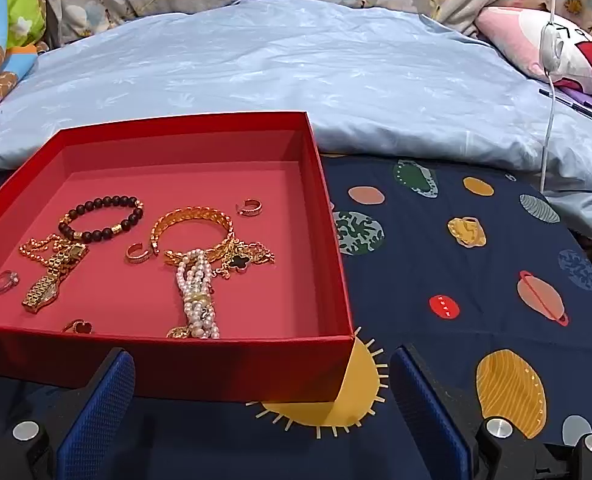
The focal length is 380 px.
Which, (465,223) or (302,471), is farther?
(465,223)

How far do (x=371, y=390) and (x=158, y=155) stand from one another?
274mm

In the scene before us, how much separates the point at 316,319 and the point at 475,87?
529 mm

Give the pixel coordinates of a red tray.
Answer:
[316, 240]

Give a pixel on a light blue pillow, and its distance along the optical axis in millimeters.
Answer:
(289, 70), 486 millimeters

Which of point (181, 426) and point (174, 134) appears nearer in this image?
point (181, 426)

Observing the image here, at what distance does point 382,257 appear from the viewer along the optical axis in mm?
244

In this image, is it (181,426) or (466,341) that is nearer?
(181,426)

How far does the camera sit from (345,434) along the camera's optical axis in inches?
5.91

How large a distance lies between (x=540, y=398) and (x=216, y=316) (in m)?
0.188

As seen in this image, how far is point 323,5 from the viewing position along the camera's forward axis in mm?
903

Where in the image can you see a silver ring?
(4,281)

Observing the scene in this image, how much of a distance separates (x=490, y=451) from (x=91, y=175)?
36.5 centimetres

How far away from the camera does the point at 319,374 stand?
146mm

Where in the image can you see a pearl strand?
[195, 292]

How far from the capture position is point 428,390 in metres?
0.088

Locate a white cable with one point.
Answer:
(549, 28)

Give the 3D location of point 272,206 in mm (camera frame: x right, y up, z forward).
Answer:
(-17, 25, 284)

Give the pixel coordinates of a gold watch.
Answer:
(52,281)

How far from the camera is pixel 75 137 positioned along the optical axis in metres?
0.307

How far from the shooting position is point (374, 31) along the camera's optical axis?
2.651 ft

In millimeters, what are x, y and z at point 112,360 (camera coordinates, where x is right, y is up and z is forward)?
(-52, -35, 95)

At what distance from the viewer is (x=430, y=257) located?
0.248 metres
